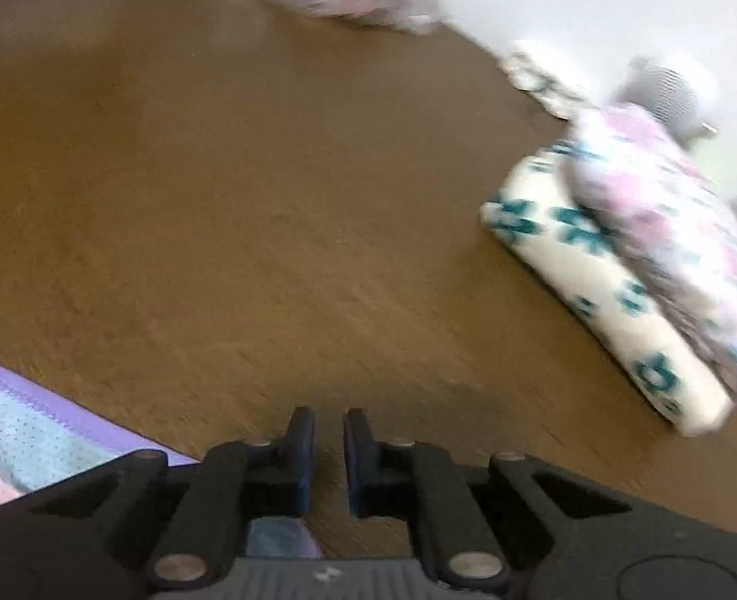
Q: Out of the spot at pixel (536,341) and the spot at pixel (404,548), which one is the farther away?
A: spot at pixel (536,341)
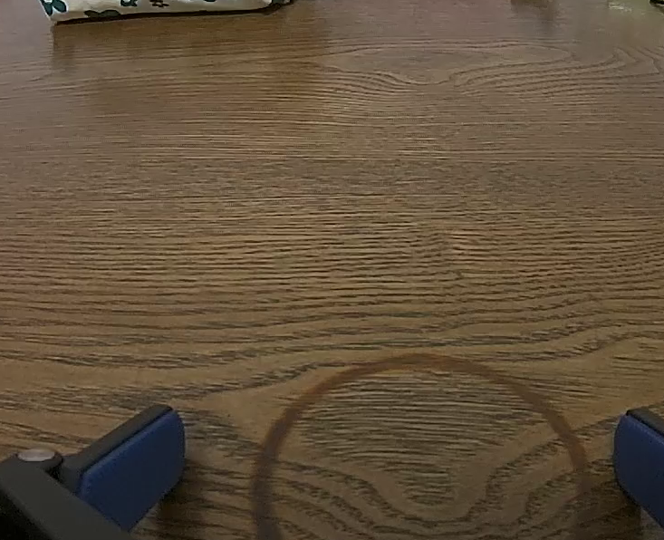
Q: Out of the spot at pixel (182,350) and the spot at pixel (541,437), which one is the farther away?
A: spot at pixel (182,350)
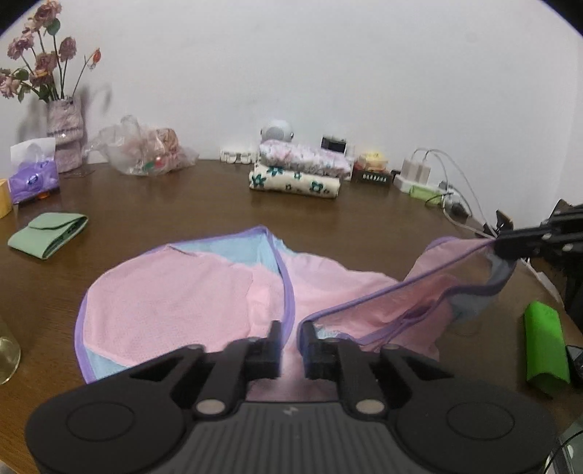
Q: Out of the spot at pixel (225,81) and the spot at pixel (376,316), which one is the farther away?
A: spot at pixel (225,81)
